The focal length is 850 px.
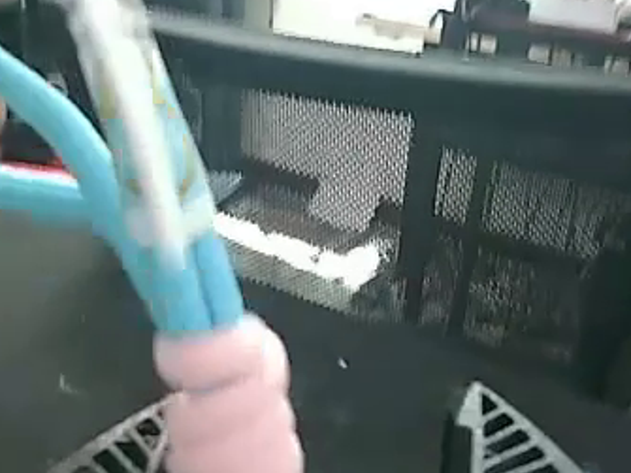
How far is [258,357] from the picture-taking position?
120 mm

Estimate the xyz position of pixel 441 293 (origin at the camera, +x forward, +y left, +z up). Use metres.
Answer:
(0.572, -0.085, -0.038)

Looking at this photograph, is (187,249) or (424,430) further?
(424,430)

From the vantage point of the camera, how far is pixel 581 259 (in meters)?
0.533

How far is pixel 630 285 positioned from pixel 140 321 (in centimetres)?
30.7

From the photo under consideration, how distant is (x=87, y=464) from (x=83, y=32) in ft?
0.177

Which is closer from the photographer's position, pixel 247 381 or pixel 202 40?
pixel 247 381

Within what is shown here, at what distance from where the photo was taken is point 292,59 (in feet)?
1.648

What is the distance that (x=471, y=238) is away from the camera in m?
0.546

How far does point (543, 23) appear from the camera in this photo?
1214mm

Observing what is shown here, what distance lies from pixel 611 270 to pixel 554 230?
0.144 ft

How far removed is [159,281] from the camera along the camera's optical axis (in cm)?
11.4

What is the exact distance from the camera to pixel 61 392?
468mm

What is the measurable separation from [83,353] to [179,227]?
41.3 centimetres

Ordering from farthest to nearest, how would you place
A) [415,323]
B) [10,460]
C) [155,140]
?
[415,323], [10,460], [155,140]

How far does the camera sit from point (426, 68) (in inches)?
18.79

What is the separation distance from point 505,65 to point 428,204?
0.103 m

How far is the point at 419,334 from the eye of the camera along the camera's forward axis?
529mm

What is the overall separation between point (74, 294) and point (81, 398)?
11.0 cm

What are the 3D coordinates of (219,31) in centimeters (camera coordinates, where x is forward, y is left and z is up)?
(51.8, 5.8, 12.4)

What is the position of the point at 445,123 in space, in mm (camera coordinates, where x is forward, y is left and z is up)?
(501, -76, 66)

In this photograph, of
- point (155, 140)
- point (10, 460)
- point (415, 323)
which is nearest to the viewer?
point (155, 140)
